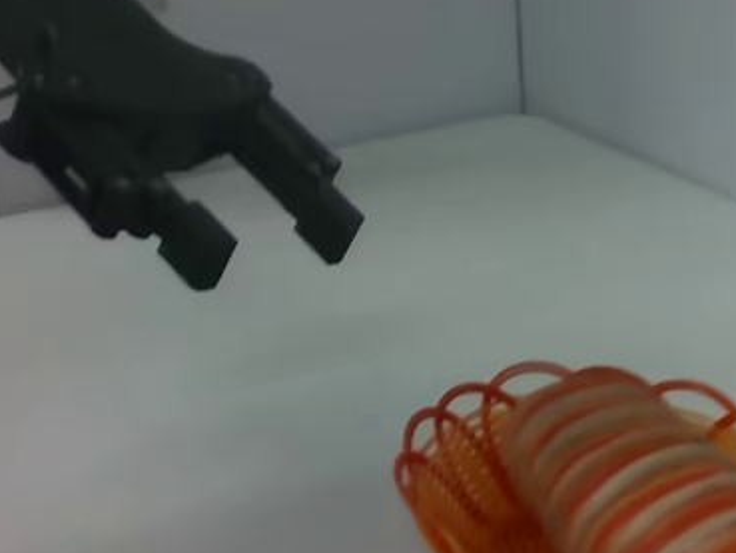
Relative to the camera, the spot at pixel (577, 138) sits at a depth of 0.862 m.
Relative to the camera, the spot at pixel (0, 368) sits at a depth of 0.606 m.
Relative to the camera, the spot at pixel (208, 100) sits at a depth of 0.372 m.
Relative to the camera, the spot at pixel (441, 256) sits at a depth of 0.681 m.
